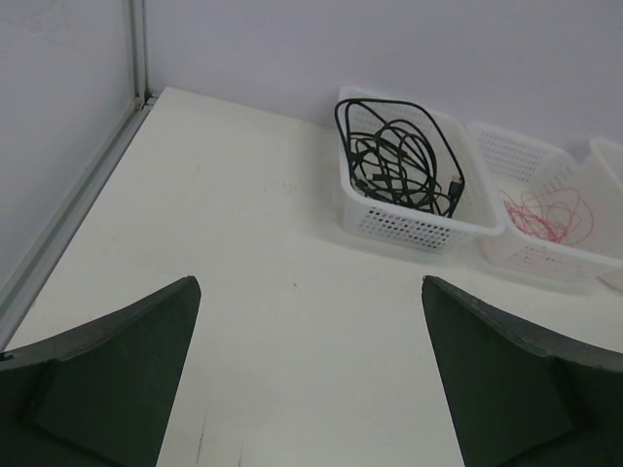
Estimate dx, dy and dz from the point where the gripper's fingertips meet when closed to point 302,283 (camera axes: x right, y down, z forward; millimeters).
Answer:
(0, 41, 395)

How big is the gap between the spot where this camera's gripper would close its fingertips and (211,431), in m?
0.320

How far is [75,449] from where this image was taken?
0.248ft

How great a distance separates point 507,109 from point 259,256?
617mm

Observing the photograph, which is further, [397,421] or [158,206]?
[158,206]

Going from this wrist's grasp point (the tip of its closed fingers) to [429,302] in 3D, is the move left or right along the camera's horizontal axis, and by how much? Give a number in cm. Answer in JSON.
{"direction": "right", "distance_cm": 4.8}

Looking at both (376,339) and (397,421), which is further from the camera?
(376,339)

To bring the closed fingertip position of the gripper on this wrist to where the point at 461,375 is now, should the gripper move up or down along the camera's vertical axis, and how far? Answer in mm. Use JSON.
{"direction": "down", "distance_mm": 21}

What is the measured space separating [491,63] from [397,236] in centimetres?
40.3

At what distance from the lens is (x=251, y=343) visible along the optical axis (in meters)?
0.468

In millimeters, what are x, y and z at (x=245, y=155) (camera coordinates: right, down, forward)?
(-106, -161, 702)

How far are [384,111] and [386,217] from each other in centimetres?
30.8

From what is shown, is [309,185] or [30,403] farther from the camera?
[309,185]

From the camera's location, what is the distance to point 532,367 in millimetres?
73

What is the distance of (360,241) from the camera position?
628 mm

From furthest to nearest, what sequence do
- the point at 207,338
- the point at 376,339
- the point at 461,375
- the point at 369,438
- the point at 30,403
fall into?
the point at 376,339
the point at 207,338
the point at 369,438
the point at 461,375
the point at 30,403

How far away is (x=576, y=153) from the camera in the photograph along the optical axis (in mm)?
816

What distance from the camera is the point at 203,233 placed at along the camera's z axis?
1.844 feet

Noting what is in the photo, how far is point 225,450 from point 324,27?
676 mm

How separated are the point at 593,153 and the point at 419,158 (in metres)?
0.366

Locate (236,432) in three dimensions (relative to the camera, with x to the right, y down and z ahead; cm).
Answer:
(-7.0, 20.0, 40.1)

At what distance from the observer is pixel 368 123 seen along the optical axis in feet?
2.533

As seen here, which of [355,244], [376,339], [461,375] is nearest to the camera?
[461,375]

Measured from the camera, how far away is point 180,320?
0.428 ft

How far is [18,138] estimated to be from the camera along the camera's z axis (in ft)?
1.480

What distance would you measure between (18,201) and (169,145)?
0.836 feet

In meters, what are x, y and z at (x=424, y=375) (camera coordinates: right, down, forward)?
(0.160, 0.174, 0.497)
